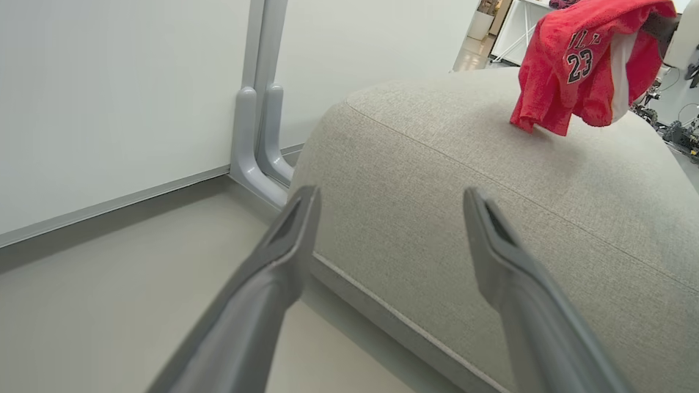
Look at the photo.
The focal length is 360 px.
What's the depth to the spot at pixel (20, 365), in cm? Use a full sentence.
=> From where the picture was taken, the spot at pixel (20, 365) is about 41.9 centimeters away.
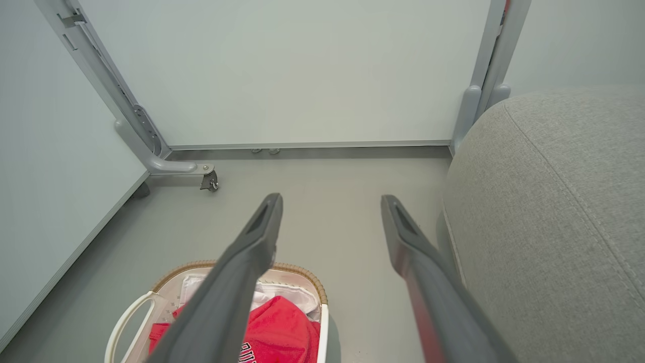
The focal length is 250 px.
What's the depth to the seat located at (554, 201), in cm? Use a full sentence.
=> From where the picture was taken, the seat located at (554, 201) is about 23.7 centimeters away.
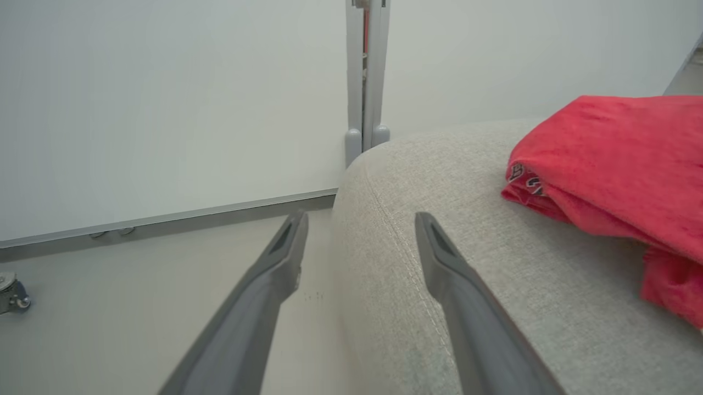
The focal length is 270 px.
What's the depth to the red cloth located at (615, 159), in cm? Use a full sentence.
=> From where the picture was taken, the red cloth located at (615, 159) is about 16.0 centimeters away.
